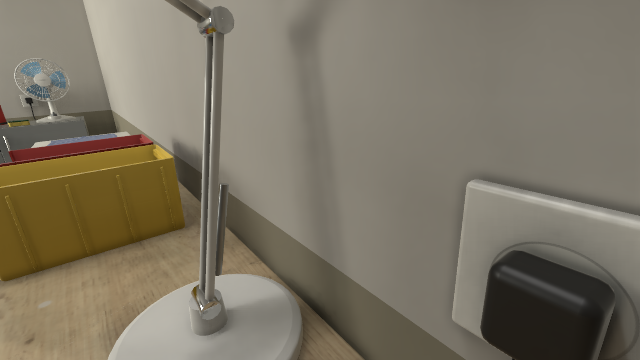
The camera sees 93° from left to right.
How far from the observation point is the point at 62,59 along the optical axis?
7.267 ft

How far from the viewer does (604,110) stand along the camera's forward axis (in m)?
0.11

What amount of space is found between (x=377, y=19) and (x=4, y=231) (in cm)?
50.1

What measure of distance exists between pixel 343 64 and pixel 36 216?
448 millimetres

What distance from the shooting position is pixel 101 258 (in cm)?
43.8

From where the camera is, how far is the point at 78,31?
2.23 m

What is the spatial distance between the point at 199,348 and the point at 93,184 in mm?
305

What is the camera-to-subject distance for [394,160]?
7.41 inches

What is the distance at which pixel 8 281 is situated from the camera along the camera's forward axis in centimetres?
39.6

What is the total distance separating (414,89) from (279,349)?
0.23m

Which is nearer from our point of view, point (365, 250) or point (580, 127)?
point (580, 127)

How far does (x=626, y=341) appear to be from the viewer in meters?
0.11

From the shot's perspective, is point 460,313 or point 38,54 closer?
point 460,313

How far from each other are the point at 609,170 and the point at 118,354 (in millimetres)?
347

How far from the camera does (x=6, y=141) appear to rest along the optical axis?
1809 mm

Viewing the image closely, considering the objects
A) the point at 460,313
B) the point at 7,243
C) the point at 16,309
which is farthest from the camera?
the point at 7,243

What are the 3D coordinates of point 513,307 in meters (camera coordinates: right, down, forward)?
(0.073, 0.048, 0.114)

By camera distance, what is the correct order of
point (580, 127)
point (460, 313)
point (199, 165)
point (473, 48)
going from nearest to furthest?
point (580, 127) → point (473, 48) → point (460, 313) → point (199, 165)

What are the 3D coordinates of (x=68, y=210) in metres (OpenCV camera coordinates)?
(-0.343, 0.042, 0.414)

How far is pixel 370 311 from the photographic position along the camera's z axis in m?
0.24

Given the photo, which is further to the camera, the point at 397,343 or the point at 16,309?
the point at 16,309

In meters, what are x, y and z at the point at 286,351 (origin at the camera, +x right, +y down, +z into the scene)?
(-0.028, 0.144, 0.254)

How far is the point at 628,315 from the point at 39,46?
120.57 inches
